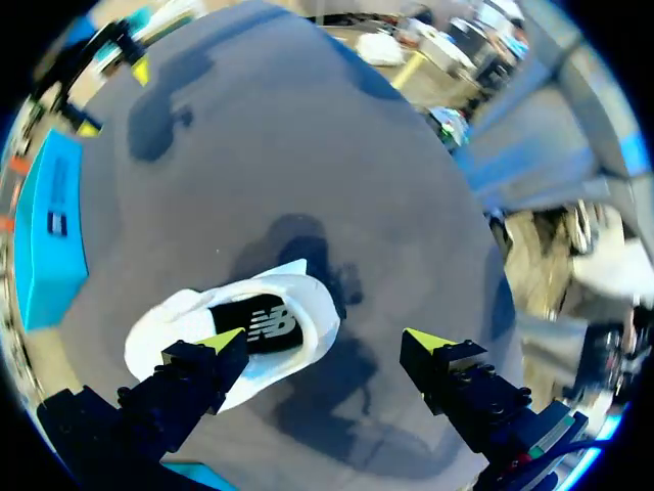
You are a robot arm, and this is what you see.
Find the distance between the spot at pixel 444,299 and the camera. 25.8cm
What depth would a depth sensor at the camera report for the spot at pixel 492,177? 45.0cm
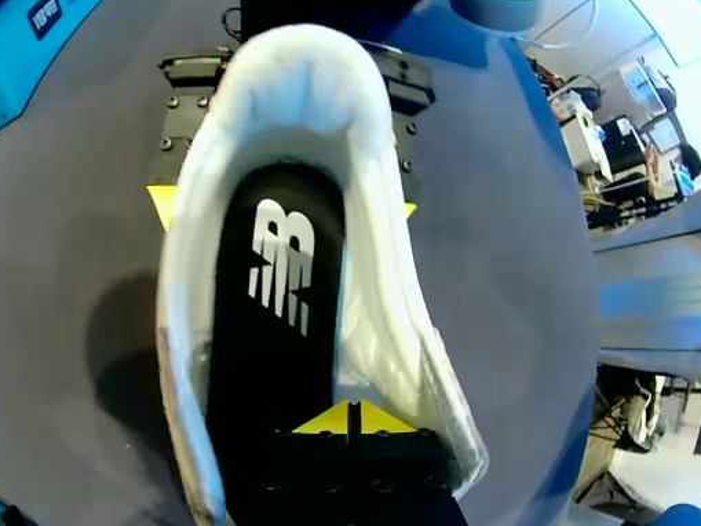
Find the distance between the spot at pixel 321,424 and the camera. 9.0cm
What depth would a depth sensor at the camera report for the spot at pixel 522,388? 20.1cm
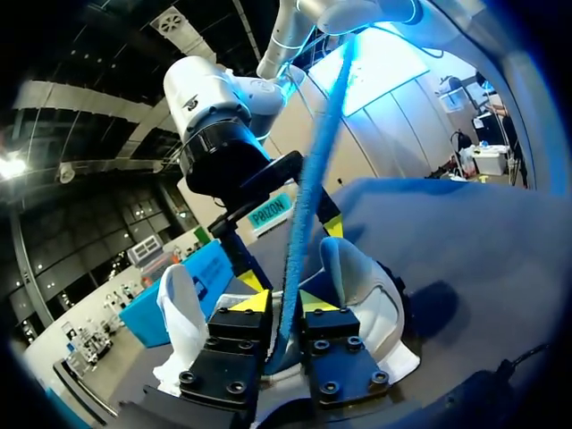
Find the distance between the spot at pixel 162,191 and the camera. 670.8cm
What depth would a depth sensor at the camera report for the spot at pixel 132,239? 557.1cm
